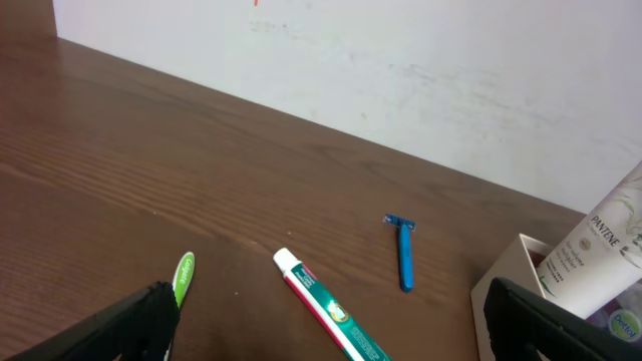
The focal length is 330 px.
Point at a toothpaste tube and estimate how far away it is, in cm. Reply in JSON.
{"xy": [353, 340], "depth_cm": 25.3}
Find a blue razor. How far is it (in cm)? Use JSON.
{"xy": [404, 224], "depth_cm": 40.4}
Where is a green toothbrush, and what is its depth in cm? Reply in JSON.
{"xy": [184, 274], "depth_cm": 26.1}
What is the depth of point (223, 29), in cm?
55.4
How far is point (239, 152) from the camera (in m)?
0.45
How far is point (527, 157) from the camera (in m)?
0.59
